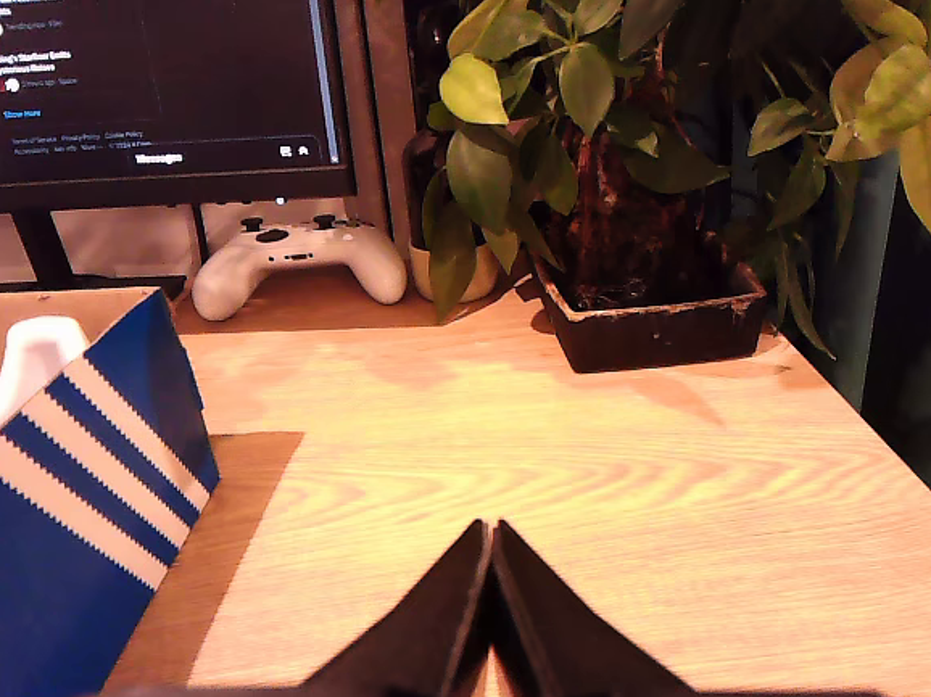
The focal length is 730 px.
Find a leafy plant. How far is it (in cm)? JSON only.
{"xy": [599, 108], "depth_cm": 35.8}
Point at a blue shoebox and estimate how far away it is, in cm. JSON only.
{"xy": [66, 530], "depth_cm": 26.0}
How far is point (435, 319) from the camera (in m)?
0.53
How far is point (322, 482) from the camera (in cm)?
37.4
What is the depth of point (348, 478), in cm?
37.5
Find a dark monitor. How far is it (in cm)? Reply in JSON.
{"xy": [147, 95], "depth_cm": 41.6}
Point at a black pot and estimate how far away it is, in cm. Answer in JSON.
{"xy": [656, 319], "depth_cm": 43.2}
